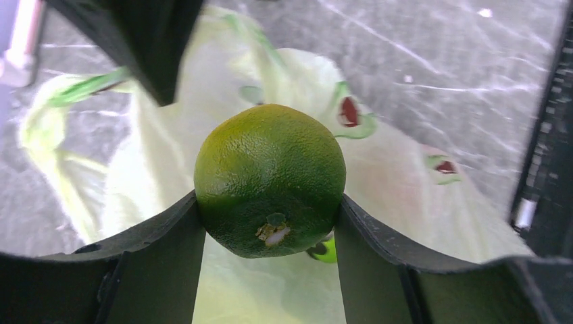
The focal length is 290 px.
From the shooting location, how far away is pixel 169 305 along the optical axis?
92 millimetres

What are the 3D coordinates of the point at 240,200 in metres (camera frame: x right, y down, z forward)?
(-0.018, 0.015, 0.115)

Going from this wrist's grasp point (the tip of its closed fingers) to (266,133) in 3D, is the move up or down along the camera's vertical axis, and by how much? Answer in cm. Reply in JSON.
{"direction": "up", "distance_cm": 2.9}

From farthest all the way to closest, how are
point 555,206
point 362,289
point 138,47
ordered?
point 555,206 > point 138,47 > point 362,289

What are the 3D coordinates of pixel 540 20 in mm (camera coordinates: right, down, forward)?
(272, -153, 308)

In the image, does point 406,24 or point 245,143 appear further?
point 406,24

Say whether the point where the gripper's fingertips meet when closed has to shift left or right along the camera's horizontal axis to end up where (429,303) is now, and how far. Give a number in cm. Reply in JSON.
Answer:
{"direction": "right", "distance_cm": 3.3}

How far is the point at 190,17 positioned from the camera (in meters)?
0.157

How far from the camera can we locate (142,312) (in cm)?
7.5

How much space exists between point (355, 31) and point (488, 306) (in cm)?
36.0

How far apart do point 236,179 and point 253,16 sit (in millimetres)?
329

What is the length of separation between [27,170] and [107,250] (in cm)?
51.2

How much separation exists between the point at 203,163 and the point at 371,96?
270mm

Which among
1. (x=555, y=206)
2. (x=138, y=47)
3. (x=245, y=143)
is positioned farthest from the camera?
(x=555, y=206)

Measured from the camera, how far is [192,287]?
0.114 m

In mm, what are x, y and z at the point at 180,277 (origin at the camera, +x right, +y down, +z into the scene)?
(-37, 40, 101)

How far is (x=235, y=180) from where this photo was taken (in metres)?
0.114

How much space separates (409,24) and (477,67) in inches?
3.52

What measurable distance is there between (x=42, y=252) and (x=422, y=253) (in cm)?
54.8

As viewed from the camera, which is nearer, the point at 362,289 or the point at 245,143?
the point at 362,289

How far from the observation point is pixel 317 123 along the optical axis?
0.130 m

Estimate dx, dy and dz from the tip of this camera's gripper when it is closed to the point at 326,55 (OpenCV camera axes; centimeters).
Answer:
(5.5, -15.0, 20.5)

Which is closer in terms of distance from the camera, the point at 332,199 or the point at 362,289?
the point at 362,289

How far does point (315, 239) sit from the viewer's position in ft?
0.434

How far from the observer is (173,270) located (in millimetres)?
94

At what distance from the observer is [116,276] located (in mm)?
63

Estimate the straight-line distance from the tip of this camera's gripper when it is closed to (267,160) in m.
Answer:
0.041
